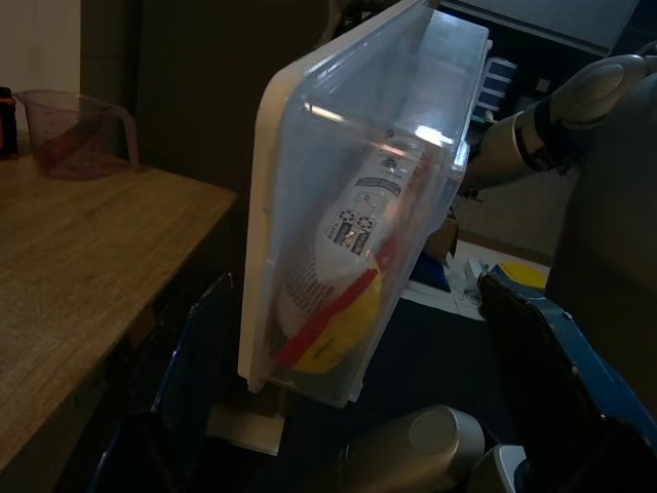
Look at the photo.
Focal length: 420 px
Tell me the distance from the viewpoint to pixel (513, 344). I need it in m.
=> Roughly 0.088 m from the viewpoint.
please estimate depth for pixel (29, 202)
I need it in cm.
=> The camera is 51.1 cm from pixel (29, 202).
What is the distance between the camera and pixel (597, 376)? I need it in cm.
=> I'd estimate 6.9 cm.
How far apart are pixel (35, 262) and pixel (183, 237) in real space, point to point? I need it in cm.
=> It's about 17.0 cm.
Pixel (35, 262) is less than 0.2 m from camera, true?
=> No.
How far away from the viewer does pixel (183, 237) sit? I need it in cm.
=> 55.1 cm from the camera.
